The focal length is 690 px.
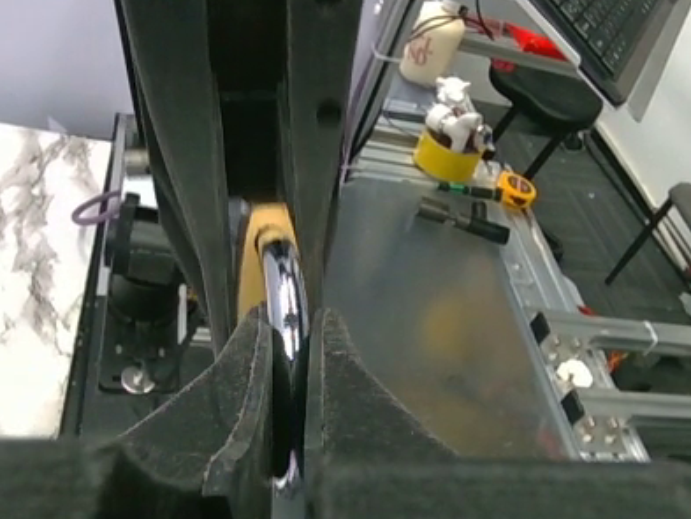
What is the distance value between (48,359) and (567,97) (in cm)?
153.0

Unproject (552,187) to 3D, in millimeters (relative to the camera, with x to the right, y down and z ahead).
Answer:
(790, -276, 2637)

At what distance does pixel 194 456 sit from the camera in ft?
0.242

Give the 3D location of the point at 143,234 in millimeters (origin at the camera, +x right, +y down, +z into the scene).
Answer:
(-169, -21, 572)

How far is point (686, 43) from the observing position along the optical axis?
2.581 meters

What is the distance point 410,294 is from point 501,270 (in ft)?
0.513

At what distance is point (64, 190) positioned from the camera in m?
0.753

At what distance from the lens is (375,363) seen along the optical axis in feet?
2.391

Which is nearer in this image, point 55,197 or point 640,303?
point 55,197

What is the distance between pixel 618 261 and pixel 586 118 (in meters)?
0.830

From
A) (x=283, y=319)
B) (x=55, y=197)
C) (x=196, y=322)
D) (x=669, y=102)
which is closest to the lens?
(x=283, y=319)

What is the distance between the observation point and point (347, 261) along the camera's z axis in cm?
82.2

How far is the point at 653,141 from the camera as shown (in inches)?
107.19

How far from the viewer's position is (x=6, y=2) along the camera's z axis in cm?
73.0

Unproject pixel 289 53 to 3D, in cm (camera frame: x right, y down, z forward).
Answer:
(-1.5, -5.5, 18.3)

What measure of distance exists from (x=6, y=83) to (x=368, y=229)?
0.472 m

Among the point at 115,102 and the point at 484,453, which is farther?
the point at 115,102

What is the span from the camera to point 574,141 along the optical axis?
115.32 inches

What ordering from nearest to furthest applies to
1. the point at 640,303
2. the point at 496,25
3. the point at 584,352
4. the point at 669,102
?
the point at 584,352, the point at 496,25, the point at 640,303, the point at 669,102

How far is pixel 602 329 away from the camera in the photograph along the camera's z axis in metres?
0.847

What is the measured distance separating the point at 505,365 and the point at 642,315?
1.668 metres

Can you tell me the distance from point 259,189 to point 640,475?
0.211 m

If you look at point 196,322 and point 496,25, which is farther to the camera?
point 496,25
